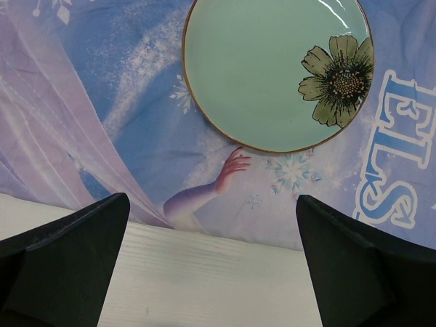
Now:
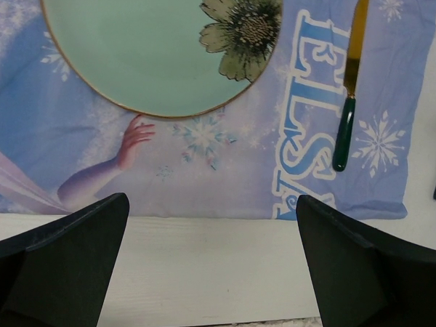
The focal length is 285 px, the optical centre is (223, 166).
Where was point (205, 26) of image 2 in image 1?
[304, 78]
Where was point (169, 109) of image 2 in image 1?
[267, 145]
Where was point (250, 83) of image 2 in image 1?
[340, 128]
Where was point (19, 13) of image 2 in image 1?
[162, 60]
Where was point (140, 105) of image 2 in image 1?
[242, 137]
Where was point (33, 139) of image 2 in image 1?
[152, 159]
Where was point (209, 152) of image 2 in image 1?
[296, 187]
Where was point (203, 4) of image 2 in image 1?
[304, 61]
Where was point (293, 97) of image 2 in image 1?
[375, 144]
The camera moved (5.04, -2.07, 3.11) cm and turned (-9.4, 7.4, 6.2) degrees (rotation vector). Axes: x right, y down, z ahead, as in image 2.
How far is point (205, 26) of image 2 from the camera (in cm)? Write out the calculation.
Same point in image 1: (304, 78)
Lens distortion: small
Corrected for the turn = (304, 78) rotated by (9.4, -7.4, -6.2) degrees = (257, 20)
Shift in x = 257 - 205 = 52 px
Pixels from centre = 257 - 223 = 34 px
Depth = (focal length · move right - pixels from centre · move ahead) / shift = (285 · 5.04 - 34 · 3.11) / 52 = (1436.4 - 105.74) / 52 = 1330.66 / 52 = 25.6 cm
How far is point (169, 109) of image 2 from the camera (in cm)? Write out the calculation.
Same point in image 1: (267, 145)
Lens distortion: small
Corrected for the turn = (267, 145) rotated by (9.4, -7.4, -6.2) degrees = (225, 95)
Shift in x = 225 - 169 = 56 px
Pixels from centre = 225 - 223 = 2 px
Depth = (focal length · move right - pixels from centre · move ahead) / shift = (285 · 5.04 - 2 · 3.11) / 56 = (1436.4 - 6.22) / 56 = 1430.18 / 56 = 25.5 cm
